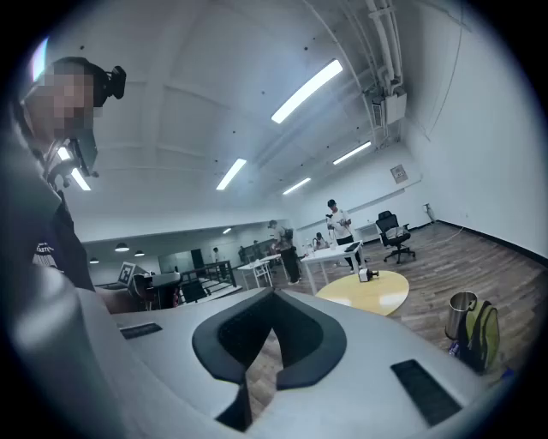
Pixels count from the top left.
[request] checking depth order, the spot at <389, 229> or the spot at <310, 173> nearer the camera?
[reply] spot at <389, 229>
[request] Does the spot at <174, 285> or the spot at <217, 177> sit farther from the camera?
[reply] spot at <217, 177>
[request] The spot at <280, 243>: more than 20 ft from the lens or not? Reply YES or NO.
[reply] NO
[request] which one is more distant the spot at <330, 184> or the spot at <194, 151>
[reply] spot at <330, 184>
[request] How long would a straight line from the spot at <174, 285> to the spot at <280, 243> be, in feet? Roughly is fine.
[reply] 12
